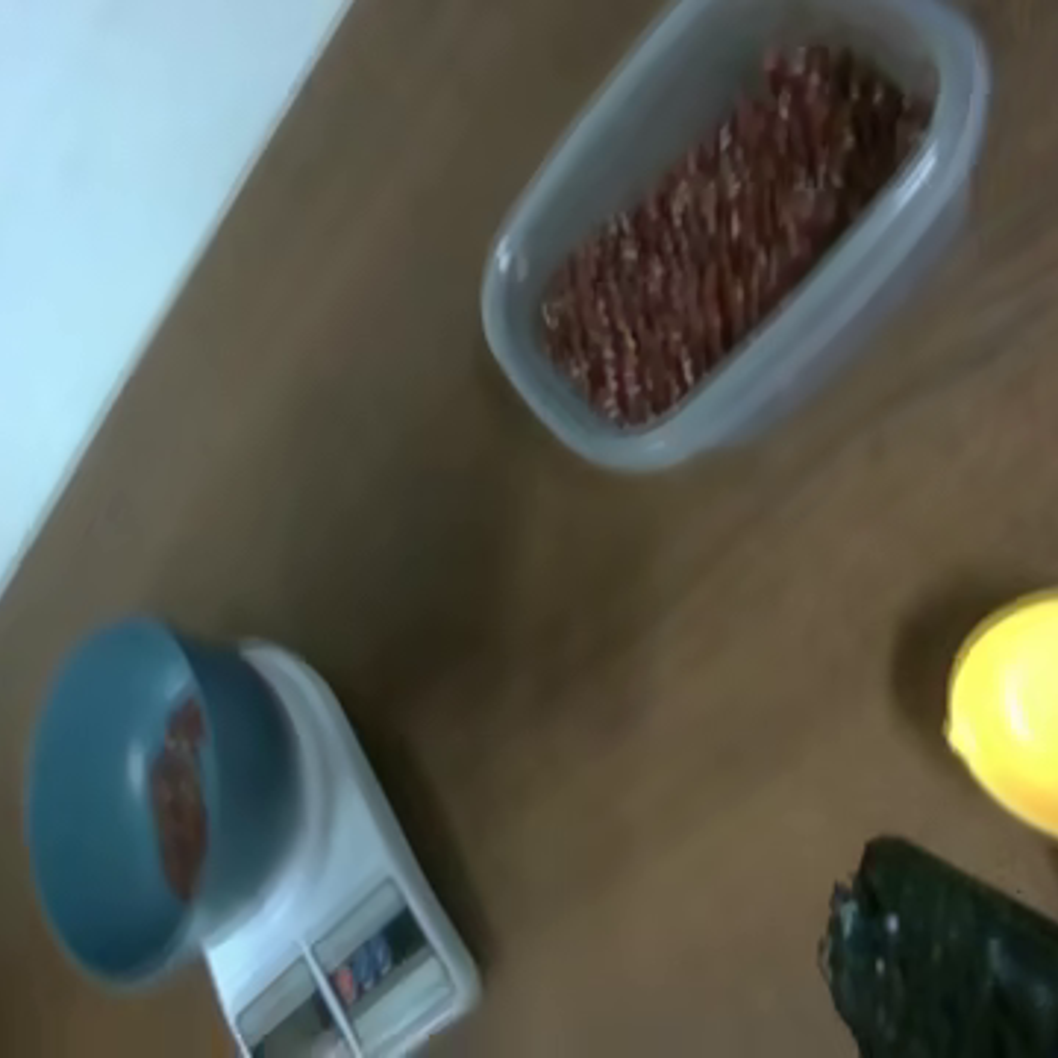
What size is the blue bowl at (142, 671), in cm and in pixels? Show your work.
Actual span ≈ 16.7 cm
Opposite edges: (92, 973), (214, 648)
Span in pixels = √((214 − 92)² + (973 − 648)²) = 347 px
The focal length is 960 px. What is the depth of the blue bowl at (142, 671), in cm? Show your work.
Depth = focal length × actual span ÷ span in pixels = 960 × 16.7 ÷ 347 = 46.2 cm
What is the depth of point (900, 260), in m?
0.265
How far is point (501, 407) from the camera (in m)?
0.443
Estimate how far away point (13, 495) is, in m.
0.736
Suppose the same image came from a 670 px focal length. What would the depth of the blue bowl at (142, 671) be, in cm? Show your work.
Depth = focal length × actual span ÷ span in pixels = 670 × 16.7 ÷ 347 = 32.2 cm
